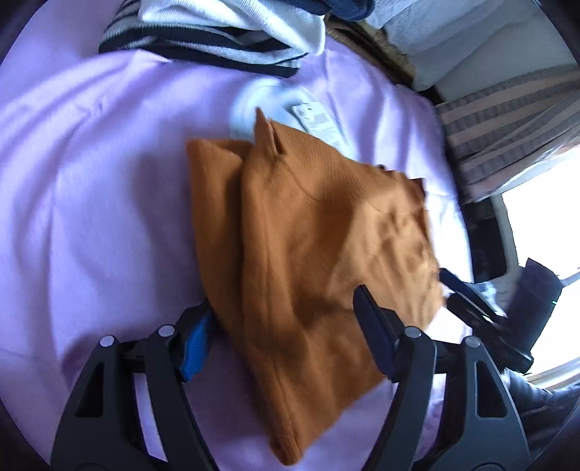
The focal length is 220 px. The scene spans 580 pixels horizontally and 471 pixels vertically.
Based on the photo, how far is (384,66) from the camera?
0.464 meters

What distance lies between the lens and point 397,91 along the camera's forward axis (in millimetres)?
436

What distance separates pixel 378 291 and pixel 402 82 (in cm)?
73.3

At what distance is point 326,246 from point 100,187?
0.121 meters

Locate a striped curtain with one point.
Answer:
(508, 138)

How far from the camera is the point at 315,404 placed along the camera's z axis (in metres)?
0.090

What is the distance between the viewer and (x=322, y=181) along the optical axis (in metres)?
0.137

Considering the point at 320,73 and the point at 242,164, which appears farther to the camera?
the point at 320,73

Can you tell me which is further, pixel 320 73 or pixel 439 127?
pixel 439 127

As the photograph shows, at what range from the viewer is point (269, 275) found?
0.317 ft

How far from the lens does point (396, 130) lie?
13.09 inches

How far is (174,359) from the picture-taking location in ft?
0.201

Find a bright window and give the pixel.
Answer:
[544,217]

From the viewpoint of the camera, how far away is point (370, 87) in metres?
0.324

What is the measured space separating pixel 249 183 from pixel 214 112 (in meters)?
0.066

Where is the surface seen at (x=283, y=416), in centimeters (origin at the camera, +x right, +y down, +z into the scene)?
(-0.3, 8.4, 7.8)

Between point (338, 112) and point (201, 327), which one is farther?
point (338, 112)

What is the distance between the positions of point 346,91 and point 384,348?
1.015ft

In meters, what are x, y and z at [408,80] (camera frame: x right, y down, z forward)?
(0.390, -0.507, 0.530)
